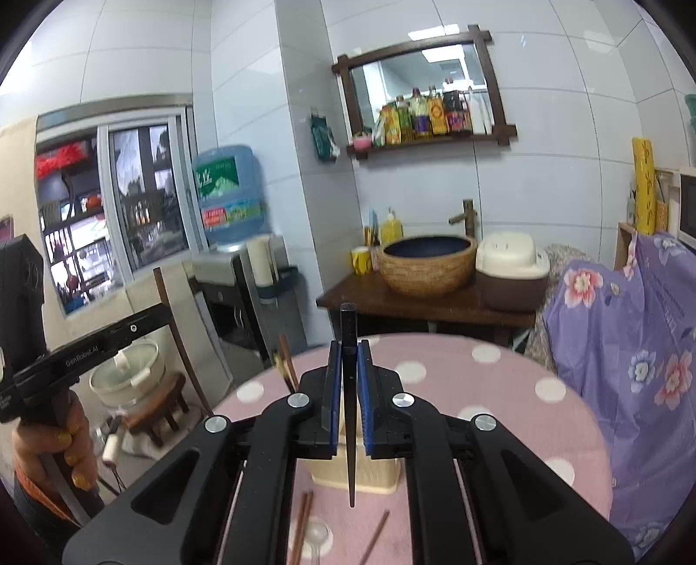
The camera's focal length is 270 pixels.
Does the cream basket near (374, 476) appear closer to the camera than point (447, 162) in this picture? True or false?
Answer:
True.
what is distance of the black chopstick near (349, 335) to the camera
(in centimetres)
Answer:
11.9cm.
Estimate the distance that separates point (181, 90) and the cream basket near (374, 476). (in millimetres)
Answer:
1538mm.
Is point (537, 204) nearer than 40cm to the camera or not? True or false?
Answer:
False.
